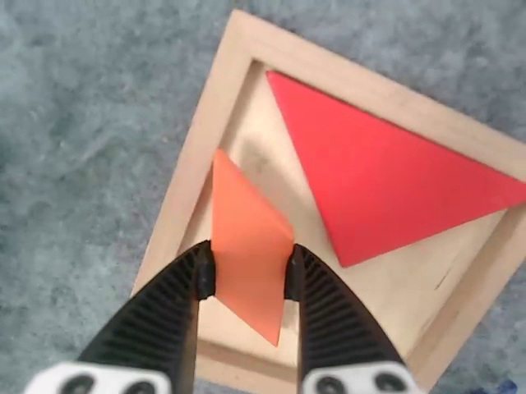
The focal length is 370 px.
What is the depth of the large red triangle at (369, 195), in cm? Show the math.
True size ≈ 4.8 cm
Endpoints: (340, 261), (400, 128)
Size in the image = √((400 − 340)² + (261 − 128)²) = 146 px
Distance from the camera = focal length × true size ÷ size in the image = 370 × 4.8 ÷ 146 = 12.2 cm
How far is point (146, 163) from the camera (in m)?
0.128
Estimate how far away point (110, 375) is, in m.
0.072
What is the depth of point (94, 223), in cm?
13.5
